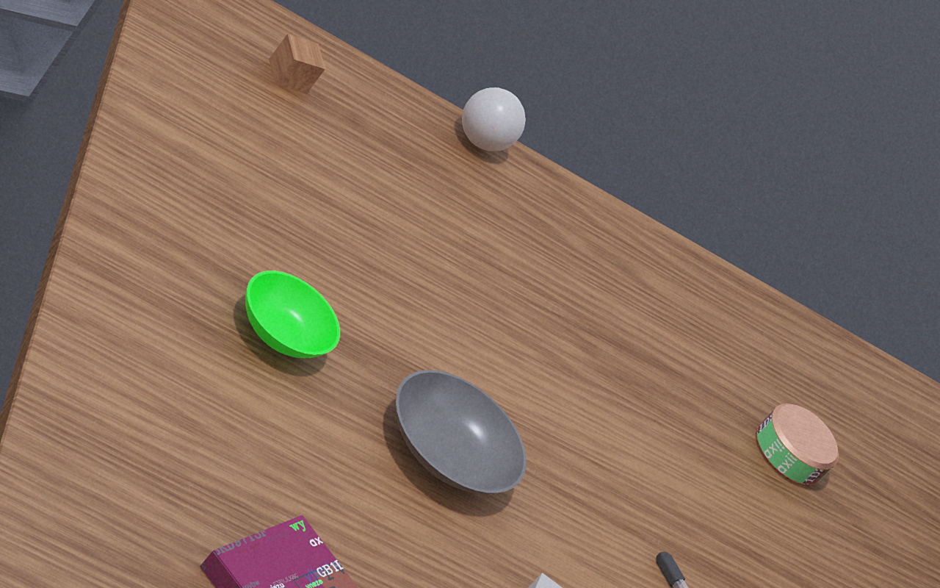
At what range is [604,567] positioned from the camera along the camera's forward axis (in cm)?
285.2

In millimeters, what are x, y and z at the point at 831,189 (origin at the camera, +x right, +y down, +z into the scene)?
(632, -183, 5311)

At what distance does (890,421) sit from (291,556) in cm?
95.7

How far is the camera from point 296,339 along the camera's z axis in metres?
2.810

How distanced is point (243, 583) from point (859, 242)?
9.420 ft

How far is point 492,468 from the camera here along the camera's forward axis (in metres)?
2.840

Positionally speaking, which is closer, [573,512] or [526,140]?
[573,512]

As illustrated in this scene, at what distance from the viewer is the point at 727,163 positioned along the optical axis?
16.945 ft

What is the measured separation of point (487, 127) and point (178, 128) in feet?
1.250

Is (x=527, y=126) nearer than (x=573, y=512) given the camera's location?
No

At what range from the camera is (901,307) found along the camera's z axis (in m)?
5.175

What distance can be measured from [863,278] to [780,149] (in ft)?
0.954

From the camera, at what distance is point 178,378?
8.810 ft

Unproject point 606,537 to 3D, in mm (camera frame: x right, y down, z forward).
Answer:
(129, 231, 2884)

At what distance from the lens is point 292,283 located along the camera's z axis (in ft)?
9.281

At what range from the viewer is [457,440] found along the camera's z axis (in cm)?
284.7

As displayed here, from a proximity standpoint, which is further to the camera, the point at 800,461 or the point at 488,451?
the point at 800,461
